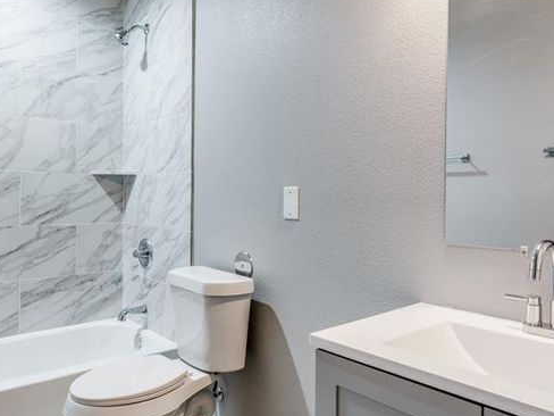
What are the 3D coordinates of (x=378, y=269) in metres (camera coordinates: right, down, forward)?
(0.34, 0.21, 1.57)

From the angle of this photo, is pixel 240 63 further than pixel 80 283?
No

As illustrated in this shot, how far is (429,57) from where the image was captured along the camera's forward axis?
4.65 feet

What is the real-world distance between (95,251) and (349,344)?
231cm

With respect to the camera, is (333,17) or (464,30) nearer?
(464,30)

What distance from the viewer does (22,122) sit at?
2627 millimetres

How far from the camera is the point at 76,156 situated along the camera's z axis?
2846 millimetres

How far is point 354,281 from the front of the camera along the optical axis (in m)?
1.65

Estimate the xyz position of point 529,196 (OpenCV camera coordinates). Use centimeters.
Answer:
(67, -3, 123)

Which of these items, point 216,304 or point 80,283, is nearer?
point 216,304

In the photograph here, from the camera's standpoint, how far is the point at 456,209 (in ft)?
4.46

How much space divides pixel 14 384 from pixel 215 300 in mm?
948

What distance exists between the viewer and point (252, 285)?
6.53ft

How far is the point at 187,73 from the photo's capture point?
2.39 m

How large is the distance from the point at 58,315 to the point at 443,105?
2509 millimetres

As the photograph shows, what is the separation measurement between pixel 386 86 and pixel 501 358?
2.89 ft

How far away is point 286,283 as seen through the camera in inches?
75.0

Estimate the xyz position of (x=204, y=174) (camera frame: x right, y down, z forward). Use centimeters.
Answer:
(-37, -17, 232)

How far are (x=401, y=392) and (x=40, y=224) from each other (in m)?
2.44

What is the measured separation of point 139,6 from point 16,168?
4.07 feet

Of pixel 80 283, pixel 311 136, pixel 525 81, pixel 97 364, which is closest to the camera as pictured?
pixel 525 81

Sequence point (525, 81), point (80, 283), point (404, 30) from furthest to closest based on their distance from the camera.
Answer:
point (80, 283)
point (404, 30)
point (525, 81)

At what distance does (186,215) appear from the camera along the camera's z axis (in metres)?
2.42
